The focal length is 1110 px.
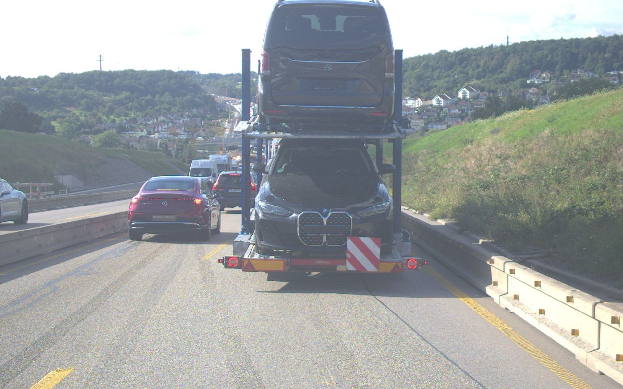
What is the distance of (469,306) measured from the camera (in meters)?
12.6

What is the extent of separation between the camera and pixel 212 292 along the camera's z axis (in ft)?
46.7

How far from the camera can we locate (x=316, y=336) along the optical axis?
34.3 feet

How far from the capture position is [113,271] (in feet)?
56.2

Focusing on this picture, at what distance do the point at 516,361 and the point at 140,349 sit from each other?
10.6ft

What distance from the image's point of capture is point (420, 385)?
26.5 feet

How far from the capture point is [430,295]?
14.0 meters

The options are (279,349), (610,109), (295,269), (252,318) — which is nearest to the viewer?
(279,349)

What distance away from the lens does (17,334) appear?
33.9 ft

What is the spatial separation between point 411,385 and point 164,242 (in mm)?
16548

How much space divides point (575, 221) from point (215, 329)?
12525 mm

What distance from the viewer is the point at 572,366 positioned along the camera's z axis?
8801mm

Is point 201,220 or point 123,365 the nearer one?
point 123,365

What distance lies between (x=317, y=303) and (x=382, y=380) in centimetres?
485

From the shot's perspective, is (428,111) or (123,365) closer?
(123,365)

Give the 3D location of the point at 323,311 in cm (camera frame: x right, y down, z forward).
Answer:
(16, 134, 1237)

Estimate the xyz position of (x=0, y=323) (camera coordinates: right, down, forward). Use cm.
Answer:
(-309, 132, 1113)

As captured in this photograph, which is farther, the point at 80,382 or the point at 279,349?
the point at 279,349

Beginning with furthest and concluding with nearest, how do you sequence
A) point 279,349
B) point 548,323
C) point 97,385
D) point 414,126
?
point 414,126 > point 548,323 > point 279,349 > point 97,385

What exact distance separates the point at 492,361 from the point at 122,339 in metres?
3.43

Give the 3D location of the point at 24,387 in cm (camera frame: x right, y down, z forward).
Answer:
(-202, 139, 788)

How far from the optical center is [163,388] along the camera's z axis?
797 cm

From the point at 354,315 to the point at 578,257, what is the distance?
21.7ft
